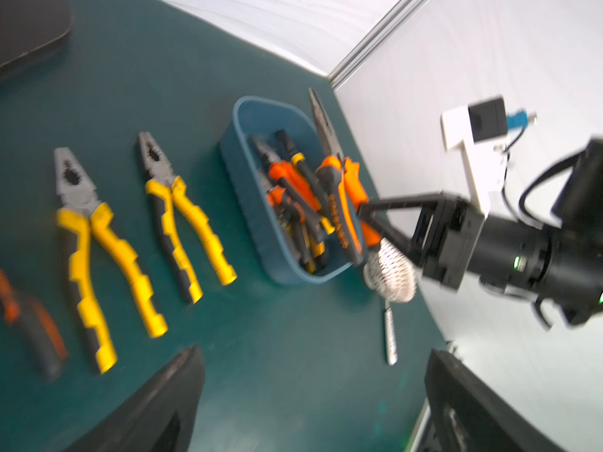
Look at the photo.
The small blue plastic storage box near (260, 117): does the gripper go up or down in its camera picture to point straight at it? Up
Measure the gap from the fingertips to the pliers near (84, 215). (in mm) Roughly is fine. 229 millimeters
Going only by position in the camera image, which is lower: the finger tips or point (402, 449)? Point (402, 449)
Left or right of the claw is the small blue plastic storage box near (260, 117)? Left
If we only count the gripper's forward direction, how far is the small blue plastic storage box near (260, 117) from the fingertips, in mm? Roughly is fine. 337 millimeters
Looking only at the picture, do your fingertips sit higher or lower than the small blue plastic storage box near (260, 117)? Lower
